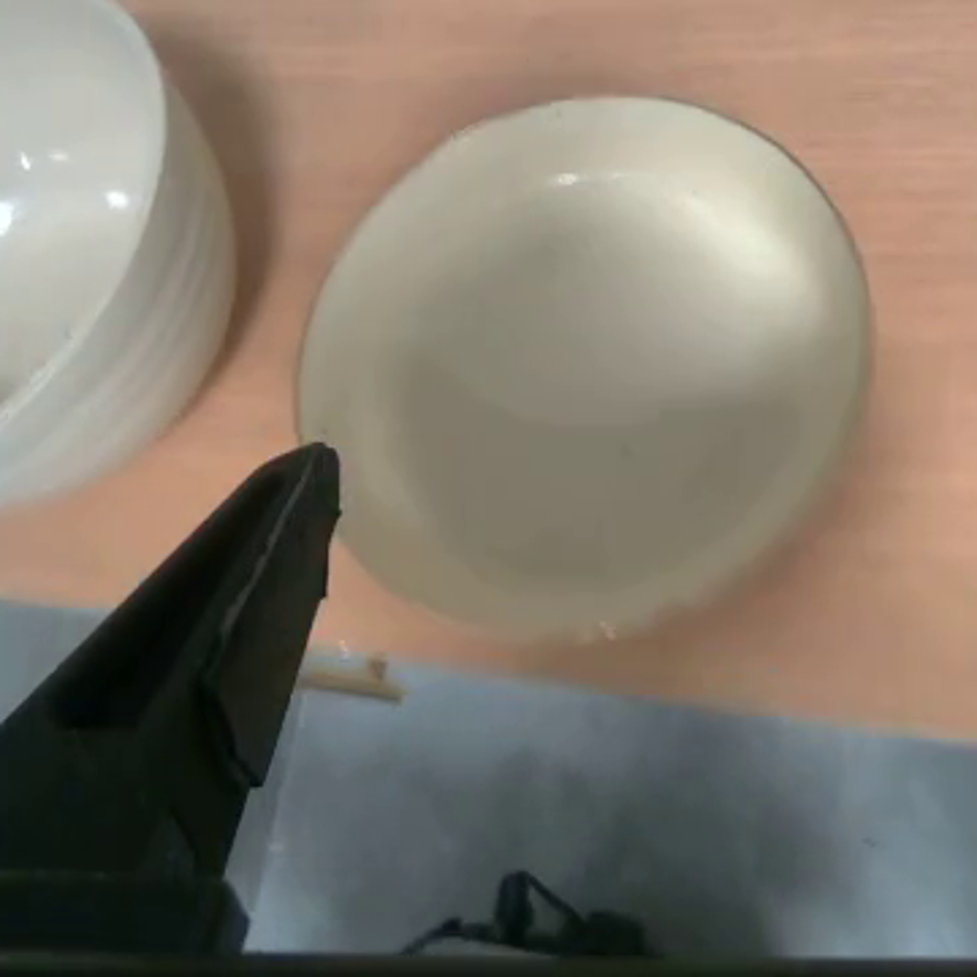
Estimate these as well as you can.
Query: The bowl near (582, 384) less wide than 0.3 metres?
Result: yes
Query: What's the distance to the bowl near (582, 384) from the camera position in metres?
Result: 0.264
